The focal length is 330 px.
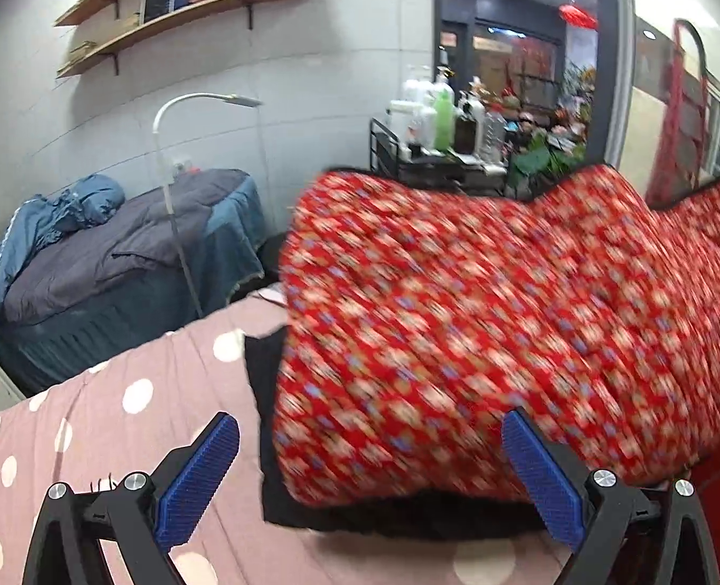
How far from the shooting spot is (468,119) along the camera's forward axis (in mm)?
898

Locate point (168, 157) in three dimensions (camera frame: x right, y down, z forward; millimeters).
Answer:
(-963, -698, 1371)

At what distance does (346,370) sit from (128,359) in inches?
23.65

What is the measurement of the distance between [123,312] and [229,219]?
495mm

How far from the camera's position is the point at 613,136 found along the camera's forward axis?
1.341 meters

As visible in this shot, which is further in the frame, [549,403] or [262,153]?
[262,153]

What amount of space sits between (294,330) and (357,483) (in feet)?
0.297

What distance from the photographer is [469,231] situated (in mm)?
209

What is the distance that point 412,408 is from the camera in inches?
5.67

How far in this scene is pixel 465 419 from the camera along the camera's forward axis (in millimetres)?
137

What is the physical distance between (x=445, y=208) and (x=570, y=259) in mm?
95

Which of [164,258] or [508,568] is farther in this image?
[164,258]

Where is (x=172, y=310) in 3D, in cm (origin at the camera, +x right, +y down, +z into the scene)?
(-62.5, 4.9, 97.3)

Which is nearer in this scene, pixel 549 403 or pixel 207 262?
pixel 549 403

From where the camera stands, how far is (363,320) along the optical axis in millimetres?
176

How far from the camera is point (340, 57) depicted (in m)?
1.170

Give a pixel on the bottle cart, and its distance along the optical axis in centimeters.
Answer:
(426, 160), 87.8 centimeters

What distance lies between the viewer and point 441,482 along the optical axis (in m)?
0.148
